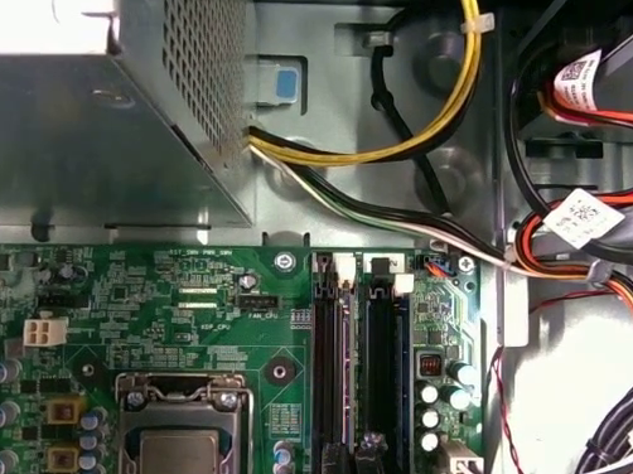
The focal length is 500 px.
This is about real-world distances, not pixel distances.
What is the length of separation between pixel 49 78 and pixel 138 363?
14.9 cm

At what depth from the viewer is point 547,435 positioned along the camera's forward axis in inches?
8.11

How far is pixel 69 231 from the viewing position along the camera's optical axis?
20.6 cm

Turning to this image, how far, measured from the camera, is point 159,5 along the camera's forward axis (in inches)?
3.11

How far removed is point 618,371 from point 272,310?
0.15 meters

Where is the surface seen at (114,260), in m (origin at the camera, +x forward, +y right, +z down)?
(0.199, -0.081, 0.009)

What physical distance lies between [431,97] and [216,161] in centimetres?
12.7

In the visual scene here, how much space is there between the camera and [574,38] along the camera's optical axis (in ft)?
0.48

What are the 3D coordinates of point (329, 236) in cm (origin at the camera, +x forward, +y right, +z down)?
(21.0, 0.6, 0.0)

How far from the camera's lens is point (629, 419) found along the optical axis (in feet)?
0.49

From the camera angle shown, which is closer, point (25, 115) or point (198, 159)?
point (25, 115)

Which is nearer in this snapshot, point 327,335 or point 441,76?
point 327,335

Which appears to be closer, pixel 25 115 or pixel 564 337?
pixel 25 115

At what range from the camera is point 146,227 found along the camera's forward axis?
205mm

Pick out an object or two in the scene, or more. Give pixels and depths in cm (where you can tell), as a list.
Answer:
- green motherboard (172, 288): 19.8 cm
- grey power supply (46, 138): 9.3 cm
- yellow cable (462, 100)
- processor socket (178, 469): 18.4 cm

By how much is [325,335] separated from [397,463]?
5.4cm

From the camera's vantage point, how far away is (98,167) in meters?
0.11

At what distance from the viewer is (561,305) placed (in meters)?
0.21
